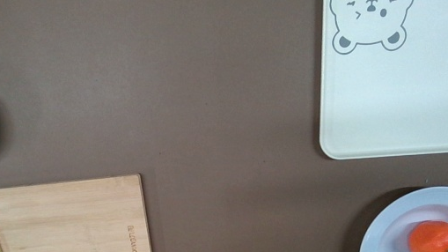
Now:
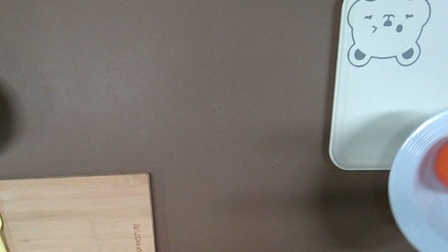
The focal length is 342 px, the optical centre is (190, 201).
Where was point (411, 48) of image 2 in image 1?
[397, 33]
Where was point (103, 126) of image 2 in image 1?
[91, 129]
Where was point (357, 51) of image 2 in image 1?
[342, 38]
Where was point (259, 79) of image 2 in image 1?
[244, 73]
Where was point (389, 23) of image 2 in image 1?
[373, 8]
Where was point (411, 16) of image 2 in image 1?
out of view
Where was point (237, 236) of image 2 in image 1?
[232, 232]
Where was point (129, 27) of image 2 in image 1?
[111, 29]
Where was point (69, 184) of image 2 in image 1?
[61, 189]
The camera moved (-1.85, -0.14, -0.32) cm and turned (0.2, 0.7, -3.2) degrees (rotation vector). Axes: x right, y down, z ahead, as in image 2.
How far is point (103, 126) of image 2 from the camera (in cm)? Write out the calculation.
Match in image 1: (91, 129)
Lens distortion: small
Without the rotation = (91, 129) rotated by (-0.2, -0.7, 3.2) degrees = (91, 124)
Shift in x = 91 - 103 = -12 px
Pixels from centre = 91 - 190 = -99 px
Depth = (focal length * move right - pixels from centre * move ahead) / shift = (342 * (-1.85) - (-99) * (-0.32)) / (-12) = (-632.7 - 31.68) / (-12) = -664.38 / (-12) = 55.4 cm
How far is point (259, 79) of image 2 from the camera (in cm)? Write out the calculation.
Match in image 1: (244, 73)
Lens distortion: small
Without the rotation = (244, 73) rotated by (-0.2, -0.7, 3.2) degrees = (247, 78)
Shift in x = 247 - 259 = -12 px
Pixels from centre = 247 - 190 = 57 px
Depth = (focal length * move right - pixels from centre * move ahead) / shift = (342 * (-1.85) - 57 * (-0.32)) / (-12) = (-632.7 - (-18.24)) / (-12) = -614.46 / (-12) = 51.2 cm
